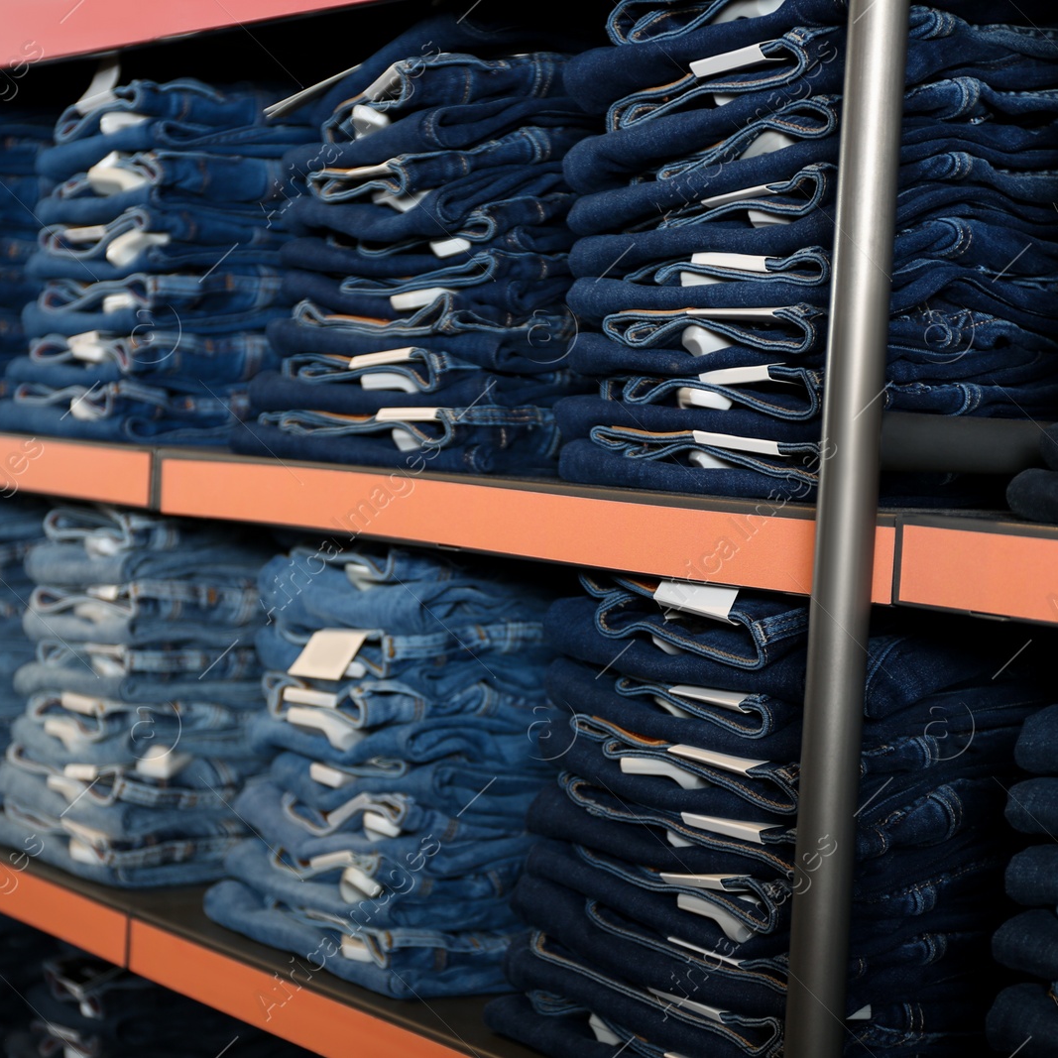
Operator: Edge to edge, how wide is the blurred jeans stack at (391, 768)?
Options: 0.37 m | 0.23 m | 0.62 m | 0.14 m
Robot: 0.23 m
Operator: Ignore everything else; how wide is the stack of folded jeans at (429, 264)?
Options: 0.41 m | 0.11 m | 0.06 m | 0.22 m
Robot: 0.22 m
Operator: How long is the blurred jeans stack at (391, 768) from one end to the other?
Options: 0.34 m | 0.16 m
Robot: 0.34 m
